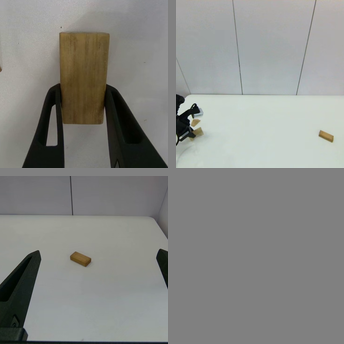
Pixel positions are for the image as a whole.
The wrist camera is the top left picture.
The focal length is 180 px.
Before I do anything, I need to know how wide the arched building blocks at (83, 77) is. ~29 mm
I need the length of the arched building blocks at (83, 77). ~60 mm
